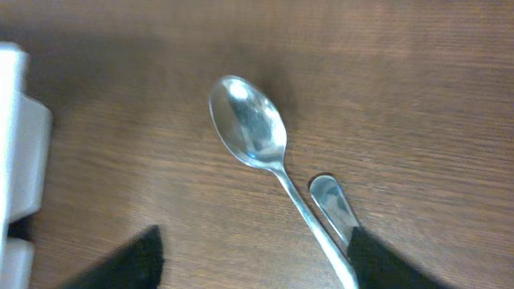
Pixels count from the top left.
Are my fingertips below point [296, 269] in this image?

no

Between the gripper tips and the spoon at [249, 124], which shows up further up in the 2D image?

the spoon at [249, 124]

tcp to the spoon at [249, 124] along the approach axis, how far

9.2 centimetres

